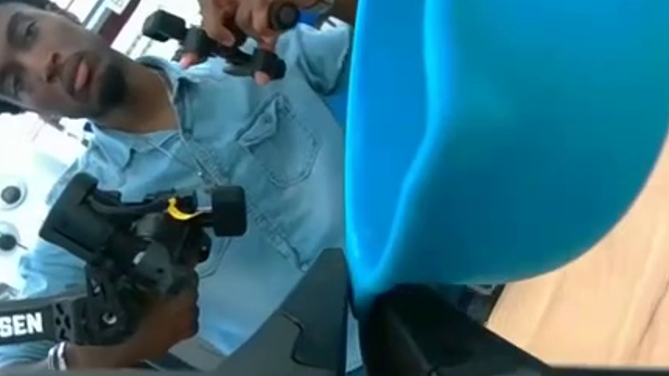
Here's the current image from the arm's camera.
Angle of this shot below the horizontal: 16 degrees
